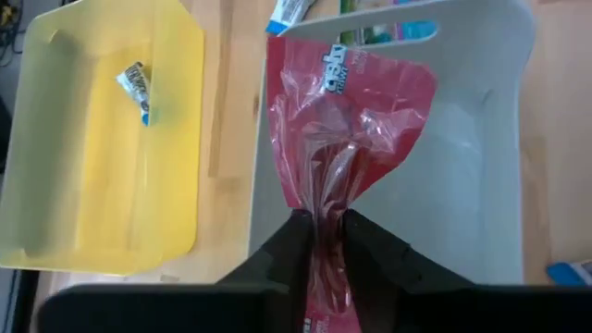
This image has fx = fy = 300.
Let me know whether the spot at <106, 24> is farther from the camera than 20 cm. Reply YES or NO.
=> YES
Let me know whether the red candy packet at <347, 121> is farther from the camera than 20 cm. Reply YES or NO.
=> NO
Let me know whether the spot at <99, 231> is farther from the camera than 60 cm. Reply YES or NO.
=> NO
